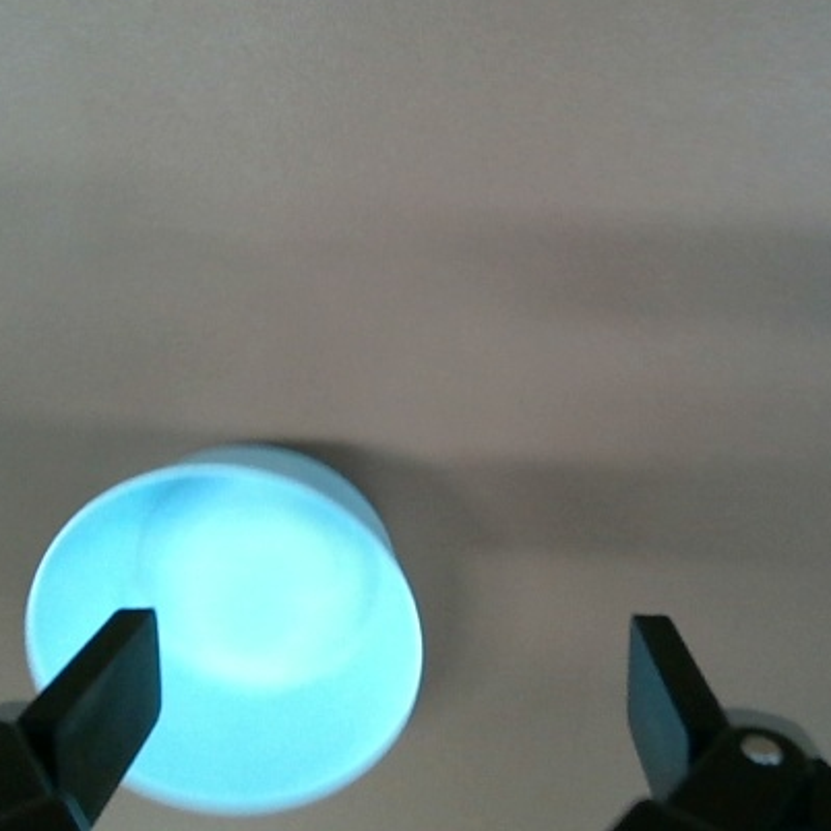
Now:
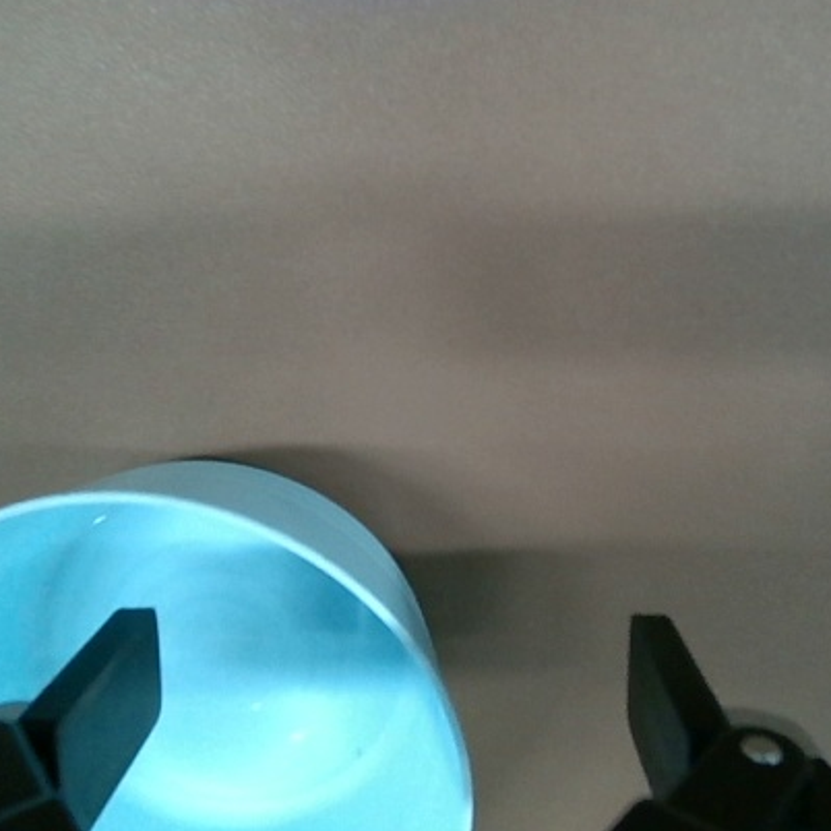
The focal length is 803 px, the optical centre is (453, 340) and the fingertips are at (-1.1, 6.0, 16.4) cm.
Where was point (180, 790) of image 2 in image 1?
[233, 672]
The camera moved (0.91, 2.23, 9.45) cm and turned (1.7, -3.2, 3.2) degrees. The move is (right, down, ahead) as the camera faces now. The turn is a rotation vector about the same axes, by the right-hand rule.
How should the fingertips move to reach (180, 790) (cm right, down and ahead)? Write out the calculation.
Same point in image 1: (233, 672)
Lens distortion: small
Corrected for the turn = (233, 672) rotated by (-1.7, 3.2, -3.2) degrees = (297, 706)
Shift in x = 297 - 180 = 117 px
Pixels from centre = 297 - 453 = -156 px
Depth = (focal length * move right - pixels from centre * move ahead) / shift = (803 * 0.91 - (-156) * 9.45) / 117 = (730.73 - (-1474.2)) / 117 = 2204.93 / 117 = 18.8 cm
Right of the camera ~ -6.5 cm
Down from the camera ~ 10.7 cm
Offset = (right, down, depth) - fingertips = (-6.5, 10.7, 18.8) - (-1.1, 6.0, 16.4) = (-5.4, 4.7, 2.4) cm
Between the fingers? no
